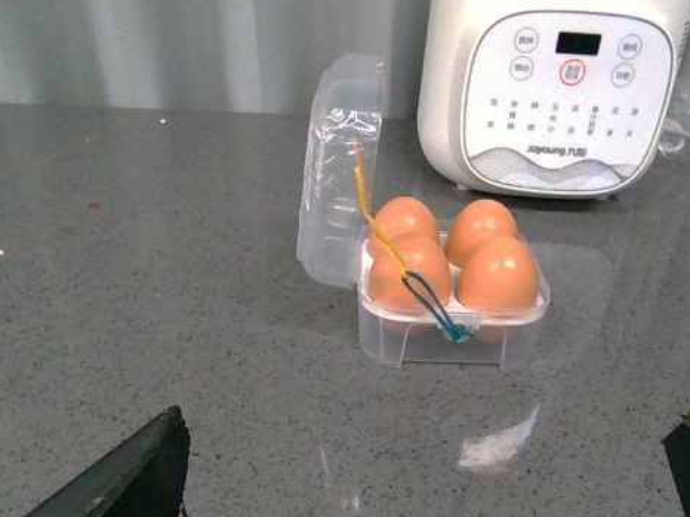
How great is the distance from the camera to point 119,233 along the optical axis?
0.440 m

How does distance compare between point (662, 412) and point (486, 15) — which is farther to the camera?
point (486, 15)

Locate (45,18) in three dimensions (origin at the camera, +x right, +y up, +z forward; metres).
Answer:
(-0.342, 0.273, 0.712)

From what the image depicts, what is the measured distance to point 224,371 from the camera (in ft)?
0.984

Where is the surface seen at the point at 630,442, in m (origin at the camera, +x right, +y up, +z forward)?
(0.131, -0.084, 0.259)

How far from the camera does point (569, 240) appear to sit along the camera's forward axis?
446 mm

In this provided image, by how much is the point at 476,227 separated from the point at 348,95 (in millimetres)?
112

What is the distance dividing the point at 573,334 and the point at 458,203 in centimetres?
19.0

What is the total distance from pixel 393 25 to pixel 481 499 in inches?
23.23

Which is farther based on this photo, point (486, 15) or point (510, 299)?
point (486, 15)

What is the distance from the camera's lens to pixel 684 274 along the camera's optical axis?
1.324 feet

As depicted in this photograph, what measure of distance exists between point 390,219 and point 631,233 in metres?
0.242

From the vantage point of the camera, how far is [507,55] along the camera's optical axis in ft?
1.414

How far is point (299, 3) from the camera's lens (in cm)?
69.2

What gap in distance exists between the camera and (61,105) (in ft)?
2.447

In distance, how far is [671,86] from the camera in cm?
43.0

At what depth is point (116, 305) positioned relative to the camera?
35.3 cm

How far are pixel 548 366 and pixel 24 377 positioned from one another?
0.268 m

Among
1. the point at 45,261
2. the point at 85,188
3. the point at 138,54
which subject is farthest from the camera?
the point at 138,54

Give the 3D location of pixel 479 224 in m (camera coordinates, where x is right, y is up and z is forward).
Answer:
(0.076, 0.019, 0.332)

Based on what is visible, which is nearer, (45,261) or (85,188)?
(45,261)

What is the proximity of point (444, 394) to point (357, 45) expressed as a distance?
527 mm

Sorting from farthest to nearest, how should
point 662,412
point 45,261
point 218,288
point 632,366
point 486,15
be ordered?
1. point 486,15
2. point 45,261
3. point 218,288
4. point 632,366
5. point 662,412
